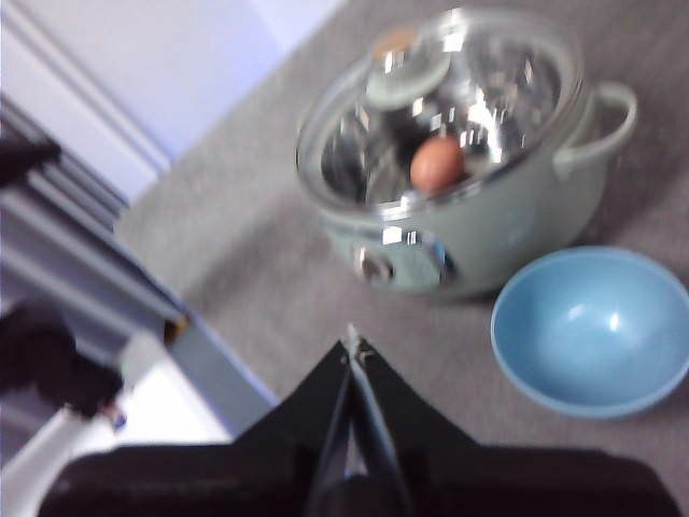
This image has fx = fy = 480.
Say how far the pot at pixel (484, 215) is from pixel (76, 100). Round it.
Close to 133 cm.
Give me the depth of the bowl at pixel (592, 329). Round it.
36 cm from the camera.
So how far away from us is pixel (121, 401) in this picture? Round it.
Close to 56 cm.
